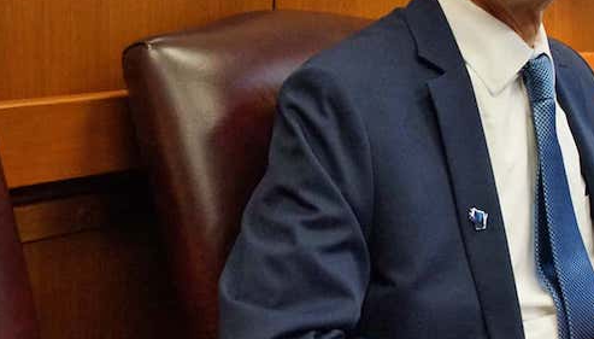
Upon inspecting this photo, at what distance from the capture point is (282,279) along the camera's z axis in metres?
1.30

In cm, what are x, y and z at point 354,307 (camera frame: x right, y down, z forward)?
(7, 16, 134)

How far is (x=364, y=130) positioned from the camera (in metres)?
1.40

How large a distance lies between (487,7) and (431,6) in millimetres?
92

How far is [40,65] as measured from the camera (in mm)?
1583

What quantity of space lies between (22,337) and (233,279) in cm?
26

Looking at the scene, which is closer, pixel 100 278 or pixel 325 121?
pixel 325 121

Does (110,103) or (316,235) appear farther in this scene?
(110,103)

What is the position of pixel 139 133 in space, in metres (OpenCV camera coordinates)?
(-0.21, -0.05, 1.50)

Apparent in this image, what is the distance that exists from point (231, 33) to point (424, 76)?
0.93 ft

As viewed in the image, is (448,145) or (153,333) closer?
(448,145)

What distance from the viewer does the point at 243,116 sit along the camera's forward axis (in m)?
1.51

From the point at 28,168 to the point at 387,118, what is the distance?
1.61 feet

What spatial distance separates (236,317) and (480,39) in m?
0.56

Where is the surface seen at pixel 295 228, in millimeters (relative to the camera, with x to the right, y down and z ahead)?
(-1, 69, 1318)

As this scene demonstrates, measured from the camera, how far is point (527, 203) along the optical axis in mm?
1550

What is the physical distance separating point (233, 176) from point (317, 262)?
0.23 m

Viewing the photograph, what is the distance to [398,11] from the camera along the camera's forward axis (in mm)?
1604

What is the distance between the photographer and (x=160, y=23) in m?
1.75

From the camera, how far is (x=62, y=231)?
163 centimetres

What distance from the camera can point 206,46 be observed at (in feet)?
4.99
